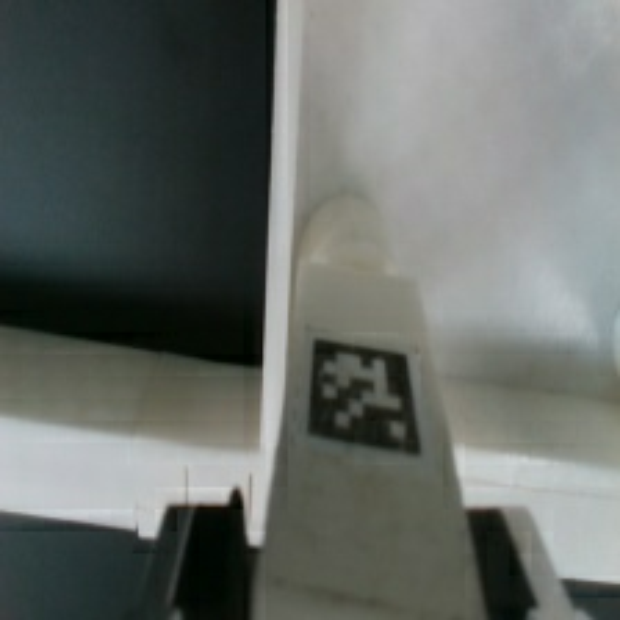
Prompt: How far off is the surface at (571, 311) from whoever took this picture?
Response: 157 millimeters

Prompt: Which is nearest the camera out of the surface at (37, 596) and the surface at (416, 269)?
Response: The surface at (416, 269)

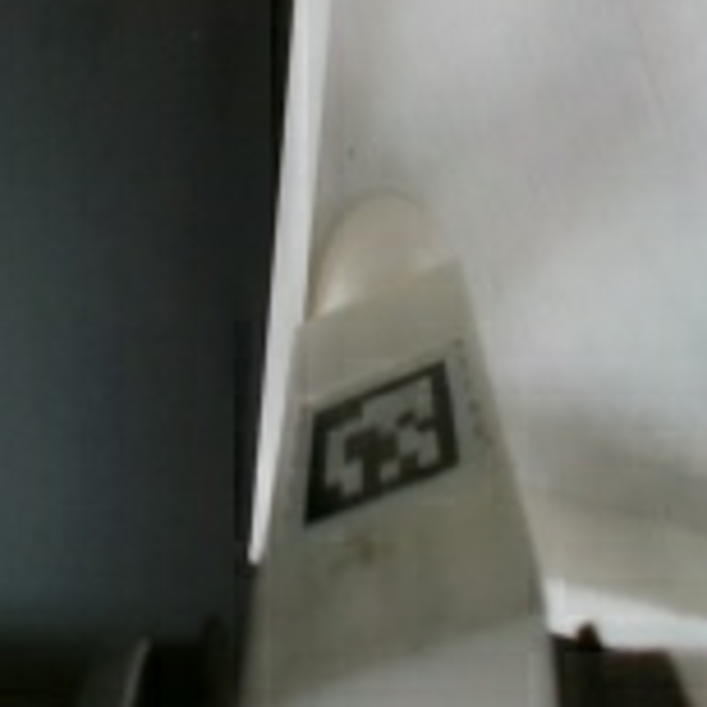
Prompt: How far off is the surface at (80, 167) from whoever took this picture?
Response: 160 millimeters

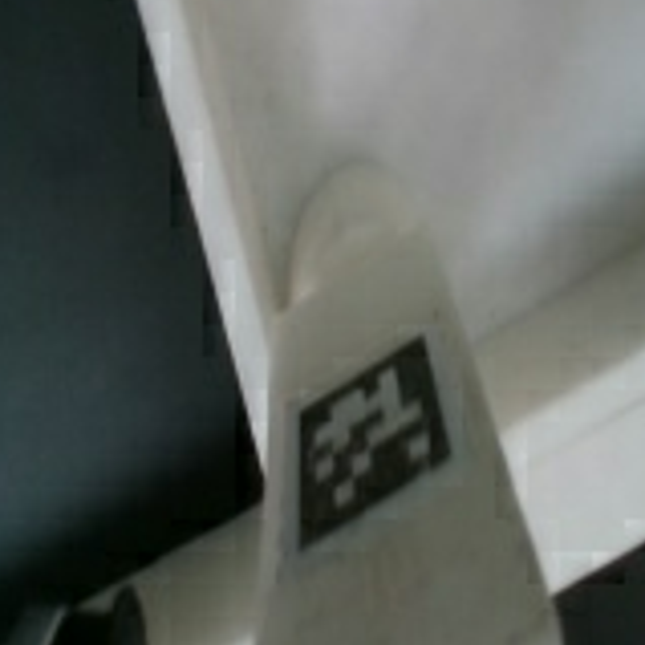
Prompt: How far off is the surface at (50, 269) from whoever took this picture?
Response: 151 millimeters

